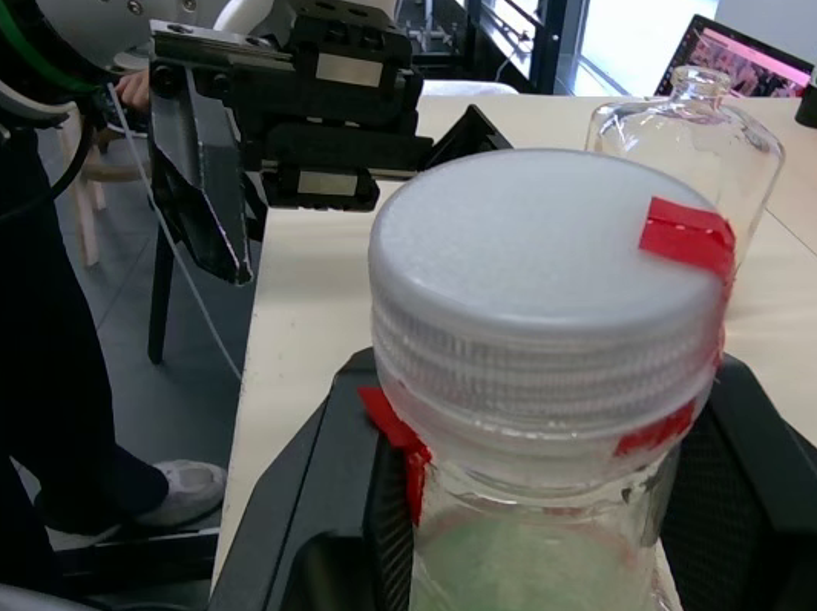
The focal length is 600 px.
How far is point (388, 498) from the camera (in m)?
0.063
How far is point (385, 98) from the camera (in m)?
0.177
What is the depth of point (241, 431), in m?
0.270
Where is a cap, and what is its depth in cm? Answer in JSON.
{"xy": [552, 294], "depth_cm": 5.6}
